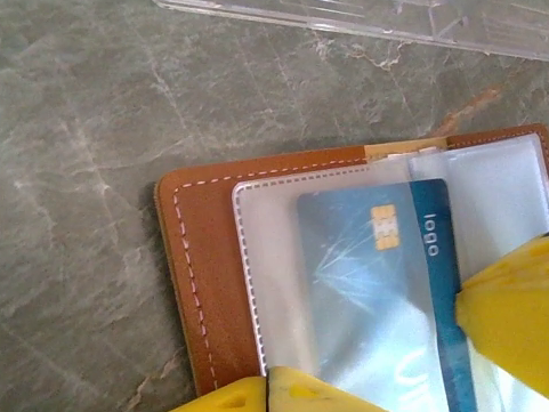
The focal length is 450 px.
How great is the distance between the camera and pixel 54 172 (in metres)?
0.083

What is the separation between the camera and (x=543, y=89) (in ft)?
0.657

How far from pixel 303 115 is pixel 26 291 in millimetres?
77

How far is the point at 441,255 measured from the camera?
12.6 centimetres

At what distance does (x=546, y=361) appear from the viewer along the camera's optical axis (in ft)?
0.340

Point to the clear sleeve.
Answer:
(492,182)

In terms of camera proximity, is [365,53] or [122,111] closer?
[122,111]

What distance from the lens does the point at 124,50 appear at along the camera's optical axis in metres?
0.095

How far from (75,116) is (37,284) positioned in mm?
33

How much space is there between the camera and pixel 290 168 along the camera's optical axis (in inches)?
4.18

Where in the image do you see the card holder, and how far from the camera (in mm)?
(201, 263), 91 mm

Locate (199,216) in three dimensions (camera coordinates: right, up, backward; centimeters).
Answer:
(-1.6, -0.2, -9.3)

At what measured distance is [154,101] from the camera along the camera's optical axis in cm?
9.7

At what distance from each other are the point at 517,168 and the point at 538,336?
76mm

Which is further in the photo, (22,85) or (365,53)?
(365,53)

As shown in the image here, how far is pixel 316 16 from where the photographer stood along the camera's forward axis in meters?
0.128

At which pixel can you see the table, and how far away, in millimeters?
[25, 182], 80 millimeters

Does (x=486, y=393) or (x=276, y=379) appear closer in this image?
(x=276, y=379)

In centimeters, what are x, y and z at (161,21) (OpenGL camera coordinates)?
(-2.5, 4.1, -10.1)

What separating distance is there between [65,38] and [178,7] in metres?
0.027
